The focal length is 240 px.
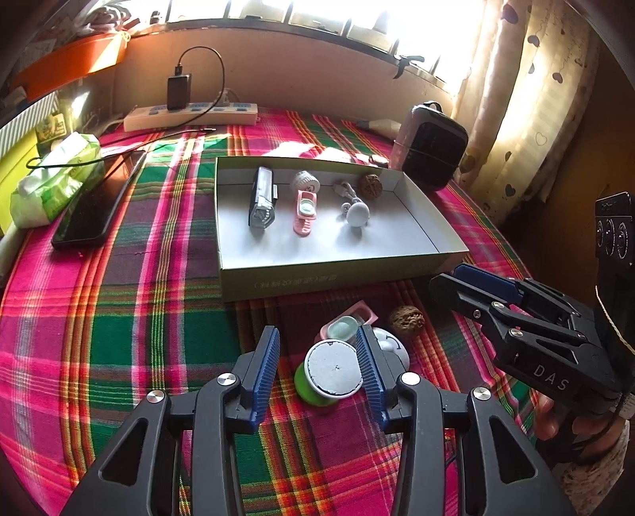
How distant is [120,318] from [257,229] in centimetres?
13.6

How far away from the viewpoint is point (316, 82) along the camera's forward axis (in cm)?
45.3

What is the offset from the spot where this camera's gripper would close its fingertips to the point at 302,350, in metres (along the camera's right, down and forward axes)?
(-0.010, 0.018, 0.024)

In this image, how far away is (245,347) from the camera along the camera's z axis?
145mm

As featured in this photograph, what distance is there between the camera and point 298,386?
134mm

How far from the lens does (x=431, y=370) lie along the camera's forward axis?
167 millimetres

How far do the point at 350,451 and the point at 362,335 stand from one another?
0.08m

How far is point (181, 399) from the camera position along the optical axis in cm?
6.8

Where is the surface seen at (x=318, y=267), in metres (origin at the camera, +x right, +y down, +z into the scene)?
(0.001, -0.002, 0.157)

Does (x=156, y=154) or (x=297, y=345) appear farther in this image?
(x=156, y=154)

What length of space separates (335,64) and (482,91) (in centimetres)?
36.5

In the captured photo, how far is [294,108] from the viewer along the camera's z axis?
0.49 meters

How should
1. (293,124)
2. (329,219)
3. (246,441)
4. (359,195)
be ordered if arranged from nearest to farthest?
1. (246,441)
2. (329,219)
3. (359,195)
4. (293,124)

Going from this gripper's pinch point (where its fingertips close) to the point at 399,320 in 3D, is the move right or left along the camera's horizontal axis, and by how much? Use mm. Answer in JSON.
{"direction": "right", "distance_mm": 59}

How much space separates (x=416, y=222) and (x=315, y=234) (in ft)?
0.48

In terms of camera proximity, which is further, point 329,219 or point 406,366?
point 329,219

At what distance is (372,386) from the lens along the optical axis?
8.2cm

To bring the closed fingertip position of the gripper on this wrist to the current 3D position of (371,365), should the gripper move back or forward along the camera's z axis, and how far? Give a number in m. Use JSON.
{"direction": "back", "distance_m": 0.044}

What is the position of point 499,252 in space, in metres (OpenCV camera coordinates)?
(0.313, -0.030, 0.334)

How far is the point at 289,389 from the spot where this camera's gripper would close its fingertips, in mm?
42

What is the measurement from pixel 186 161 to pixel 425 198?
30.2 centimetres

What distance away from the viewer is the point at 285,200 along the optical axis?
244mm

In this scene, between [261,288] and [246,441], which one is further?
[261,288]

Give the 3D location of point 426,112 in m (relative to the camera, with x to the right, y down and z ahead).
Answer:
(0.157, -0.227, 0.273)

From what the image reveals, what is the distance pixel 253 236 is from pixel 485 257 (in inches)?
12.71

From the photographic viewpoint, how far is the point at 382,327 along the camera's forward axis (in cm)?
18.2

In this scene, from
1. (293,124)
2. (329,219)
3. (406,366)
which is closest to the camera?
(406,366)
